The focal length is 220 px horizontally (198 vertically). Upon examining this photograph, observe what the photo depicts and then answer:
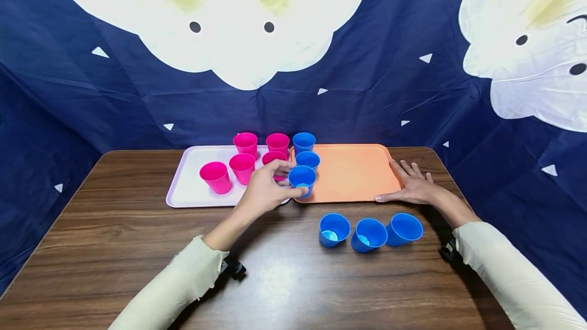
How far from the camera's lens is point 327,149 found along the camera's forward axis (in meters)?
0.68

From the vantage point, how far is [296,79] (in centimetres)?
48.7

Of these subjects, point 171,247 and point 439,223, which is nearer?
point 171,247

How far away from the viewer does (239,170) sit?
52.7 cm

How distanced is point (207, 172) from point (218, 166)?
2.9 cm

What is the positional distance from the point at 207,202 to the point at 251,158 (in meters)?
0.17

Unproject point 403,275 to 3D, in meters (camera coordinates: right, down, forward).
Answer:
(0.216, 0.260, 0.456)

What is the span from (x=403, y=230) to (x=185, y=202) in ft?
1.65

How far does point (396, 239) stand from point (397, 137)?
0.35 metres

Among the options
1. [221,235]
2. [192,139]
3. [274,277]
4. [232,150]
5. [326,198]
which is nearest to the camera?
[221,235]

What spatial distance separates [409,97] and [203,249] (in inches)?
22.95

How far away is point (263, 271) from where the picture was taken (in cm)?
44.7

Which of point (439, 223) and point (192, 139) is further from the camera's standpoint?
point (192, 139)

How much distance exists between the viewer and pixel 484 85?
0.50 m

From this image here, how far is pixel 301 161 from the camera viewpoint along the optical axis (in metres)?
0.54

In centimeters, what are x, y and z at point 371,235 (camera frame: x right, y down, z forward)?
(15.6, 17.6, 47.8)

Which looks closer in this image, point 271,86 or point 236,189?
point 271,86

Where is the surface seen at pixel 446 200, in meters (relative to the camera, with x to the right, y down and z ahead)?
(0.310, 0.085, 0.460)

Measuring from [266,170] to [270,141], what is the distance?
169 millimetres

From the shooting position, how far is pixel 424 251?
489 mm

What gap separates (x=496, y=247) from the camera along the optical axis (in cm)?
36.3

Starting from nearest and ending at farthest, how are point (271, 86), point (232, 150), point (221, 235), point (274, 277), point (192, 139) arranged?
1. point (221, 235)
2. point (274, 277)
3. point (271, 86)
4. point (192, 139)
5. point (232, 150)

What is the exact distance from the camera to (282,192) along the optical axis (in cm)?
41.5
